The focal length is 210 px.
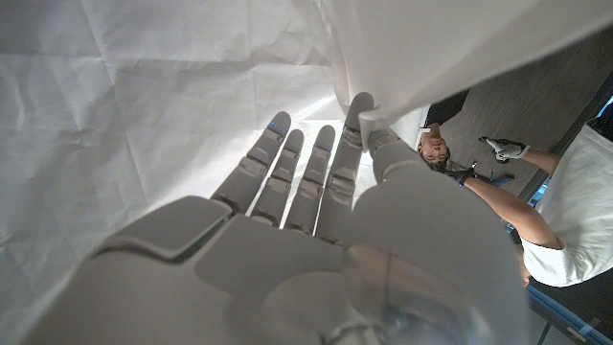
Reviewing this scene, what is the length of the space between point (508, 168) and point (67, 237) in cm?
220.6

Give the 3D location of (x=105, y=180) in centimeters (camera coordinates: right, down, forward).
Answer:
(-39.6, 0.1, 41.3)

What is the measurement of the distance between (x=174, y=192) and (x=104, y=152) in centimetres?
13.2

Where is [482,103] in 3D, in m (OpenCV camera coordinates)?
(1.238, -0.506, 1.533)

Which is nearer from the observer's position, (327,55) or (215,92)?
(215,92)

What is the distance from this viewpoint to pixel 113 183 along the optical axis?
1.372ft

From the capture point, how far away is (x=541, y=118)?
1319mm

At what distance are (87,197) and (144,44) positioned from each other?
0.293 meters

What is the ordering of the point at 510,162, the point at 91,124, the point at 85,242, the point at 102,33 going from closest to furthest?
the point at 102,33 → the point at 91,124 → the point at 85,242 → the point at 510,162

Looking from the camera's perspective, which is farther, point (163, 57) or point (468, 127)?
point (468, 127)

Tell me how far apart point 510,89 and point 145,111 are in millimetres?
1950

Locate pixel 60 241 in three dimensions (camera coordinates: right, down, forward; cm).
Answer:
(-50.2, 11.4, 42.9)

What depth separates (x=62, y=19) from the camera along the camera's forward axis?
30.7 cm

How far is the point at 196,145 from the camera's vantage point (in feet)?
1.459

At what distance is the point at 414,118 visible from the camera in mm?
838

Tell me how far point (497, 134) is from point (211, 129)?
1878mm

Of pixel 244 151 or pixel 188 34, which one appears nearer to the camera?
pixel 188 34

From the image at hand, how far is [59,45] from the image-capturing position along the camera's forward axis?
31.8 cm

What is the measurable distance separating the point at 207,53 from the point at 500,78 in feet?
6.011

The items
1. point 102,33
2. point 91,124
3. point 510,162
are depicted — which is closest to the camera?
point 102,33

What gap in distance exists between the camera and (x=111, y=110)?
0.377 m

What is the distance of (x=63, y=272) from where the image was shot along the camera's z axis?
1.497 feet

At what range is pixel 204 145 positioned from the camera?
45.1 cm
